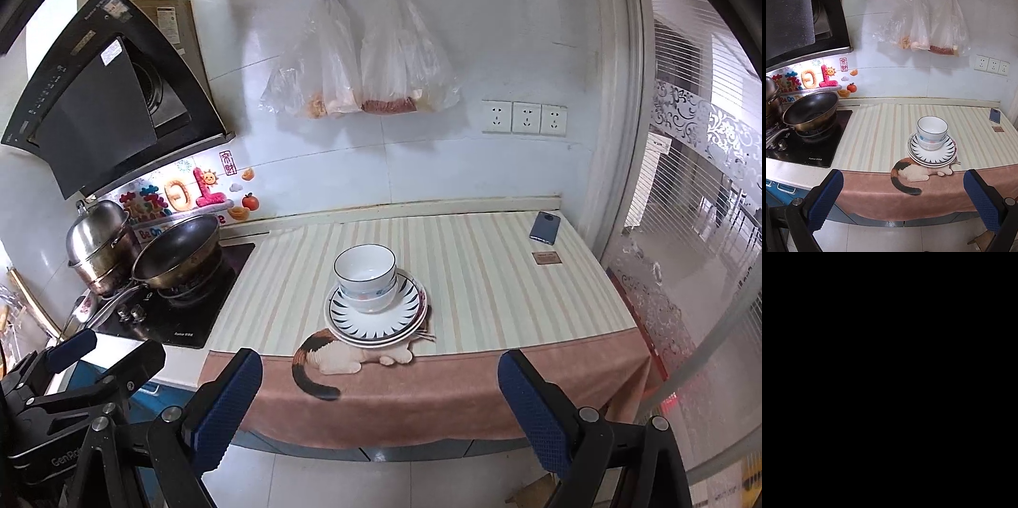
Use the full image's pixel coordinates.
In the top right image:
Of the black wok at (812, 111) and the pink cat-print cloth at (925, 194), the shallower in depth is the pink cat-print cloth.
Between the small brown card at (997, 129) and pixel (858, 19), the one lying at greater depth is the small brown card at (997, 129).
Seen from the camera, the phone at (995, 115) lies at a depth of seven hundred sixty-one millimetres.
